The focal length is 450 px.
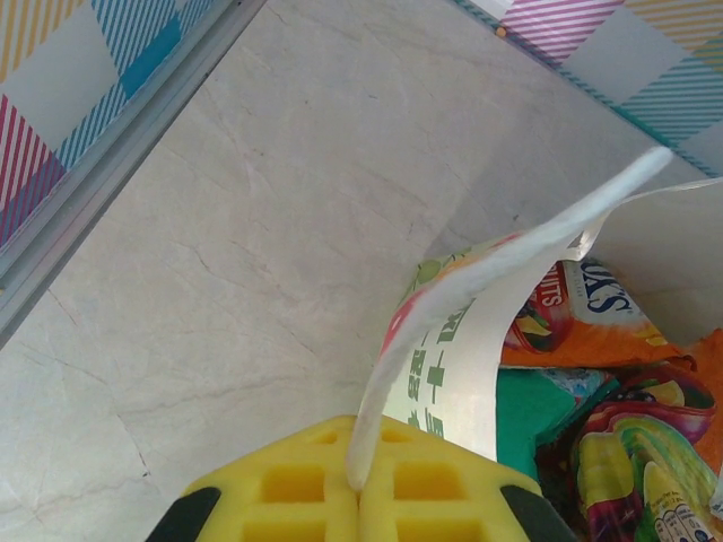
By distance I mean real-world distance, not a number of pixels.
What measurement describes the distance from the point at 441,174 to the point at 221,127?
205 millimetres

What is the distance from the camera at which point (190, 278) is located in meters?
0.346

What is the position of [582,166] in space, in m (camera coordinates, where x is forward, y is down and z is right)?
(0.474, -0.114, 0.245)

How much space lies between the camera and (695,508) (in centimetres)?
16.9

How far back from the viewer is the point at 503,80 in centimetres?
47.3

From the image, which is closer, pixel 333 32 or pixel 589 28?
pixel 333 32

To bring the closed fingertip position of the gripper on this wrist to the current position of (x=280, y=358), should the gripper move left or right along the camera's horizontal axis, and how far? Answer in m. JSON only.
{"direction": "left", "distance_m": 0.059}

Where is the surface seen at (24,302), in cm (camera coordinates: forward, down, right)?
(32.1, 2.2, -24.2)

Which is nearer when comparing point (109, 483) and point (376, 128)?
point (109, 483)

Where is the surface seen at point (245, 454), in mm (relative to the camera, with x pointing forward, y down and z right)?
(328, 135, -81)

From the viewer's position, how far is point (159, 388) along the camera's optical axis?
1.062 ft

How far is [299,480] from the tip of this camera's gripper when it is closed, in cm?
2.4

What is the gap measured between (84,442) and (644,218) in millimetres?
367

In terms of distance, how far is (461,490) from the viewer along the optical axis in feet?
0.212

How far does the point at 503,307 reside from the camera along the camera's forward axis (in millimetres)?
129

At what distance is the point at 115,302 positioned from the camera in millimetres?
329

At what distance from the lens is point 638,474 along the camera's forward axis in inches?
7.14

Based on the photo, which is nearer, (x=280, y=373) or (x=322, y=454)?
(x=322, y=454)

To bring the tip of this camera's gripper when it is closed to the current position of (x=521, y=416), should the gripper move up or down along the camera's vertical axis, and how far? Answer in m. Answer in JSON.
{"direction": "down", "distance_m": 0.037}

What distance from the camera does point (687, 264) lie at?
228 millimetres

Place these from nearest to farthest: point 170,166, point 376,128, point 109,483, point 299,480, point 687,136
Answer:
point 299,480 < point 109,483 < point 170,166 < point 376,128 < point 687,136

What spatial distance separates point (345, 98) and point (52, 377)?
331 mm

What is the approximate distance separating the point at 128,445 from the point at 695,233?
0.362 metres

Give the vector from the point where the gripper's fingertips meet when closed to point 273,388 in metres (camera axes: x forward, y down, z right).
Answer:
(0.251, 0.055, -0.064)

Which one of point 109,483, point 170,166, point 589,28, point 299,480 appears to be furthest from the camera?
point 589,28

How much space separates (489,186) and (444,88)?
112mm

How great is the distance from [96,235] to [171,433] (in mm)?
159
